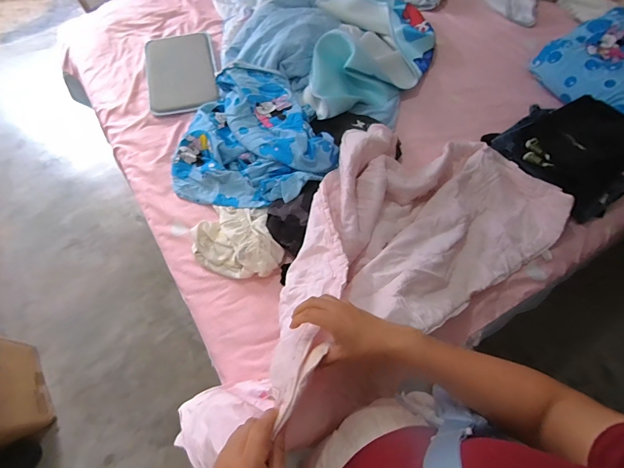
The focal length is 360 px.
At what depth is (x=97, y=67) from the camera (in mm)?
1360

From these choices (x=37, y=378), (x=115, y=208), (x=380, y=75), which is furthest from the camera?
(x=115, y=208)

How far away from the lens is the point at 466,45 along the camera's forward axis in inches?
54.61

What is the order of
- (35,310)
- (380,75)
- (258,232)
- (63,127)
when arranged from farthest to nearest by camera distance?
(63,127) > (35,310) > (380,75) > (258,232)

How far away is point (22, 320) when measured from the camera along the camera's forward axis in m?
1.52

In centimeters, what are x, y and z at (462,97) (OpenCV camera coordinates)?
(56.9, -51.1, 131.3)

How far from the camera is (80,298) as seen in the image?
1.54 meters

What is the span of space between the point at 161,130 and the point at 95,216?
0.77 meters

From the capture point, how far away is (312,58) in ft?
3.81

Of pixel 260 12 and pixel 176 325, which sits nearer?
pixel 260 12

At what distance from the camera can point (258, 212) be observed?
982mm

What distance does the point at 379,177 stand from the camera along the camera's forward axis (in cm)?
91.7

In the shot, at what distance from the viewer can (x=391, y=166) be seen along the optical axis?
0.99 m

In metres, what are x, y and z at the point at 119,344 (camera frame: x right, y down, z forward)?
(-0.759, 0.439, 1.453)

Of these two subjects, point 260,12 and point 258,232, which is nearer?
point 258,232

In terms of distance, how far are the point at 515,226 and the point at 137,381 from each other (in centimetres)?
142.2

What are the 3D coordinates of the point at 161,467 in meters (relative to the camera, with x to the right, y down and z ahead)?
(-0.534, 0.835, 1.302)

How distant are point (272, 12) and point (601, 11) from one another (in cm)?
122.6

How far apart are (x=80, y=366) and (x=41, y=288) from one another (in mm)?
404

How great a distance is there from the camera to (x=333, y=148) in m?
1.02

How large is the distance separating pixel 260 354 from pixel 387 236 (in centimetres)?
43.0

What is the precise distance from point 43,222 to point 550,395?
6.643ft

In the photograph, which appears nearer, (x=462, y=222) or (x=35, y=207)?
(x=462, y=222)
